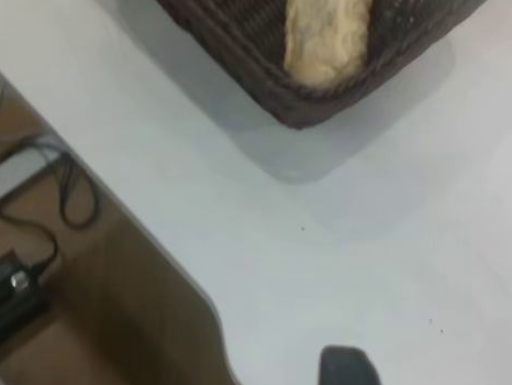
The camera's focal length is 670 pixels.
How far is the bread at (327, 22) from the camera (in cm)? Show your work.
True size ≈ 6.0 cm
Endpoints: (287, 21), (368, 24)
Apparent size = √((368 - 287)² + (24 - 21)²) = 81 px
Depth = focal length × true size / apparent size = 670 × 6.0 / 81 = 49.6 cm
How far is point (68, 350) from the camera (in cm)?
133.2
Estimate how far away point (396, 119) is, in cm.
52.4
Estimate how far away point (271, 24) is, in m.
0.545
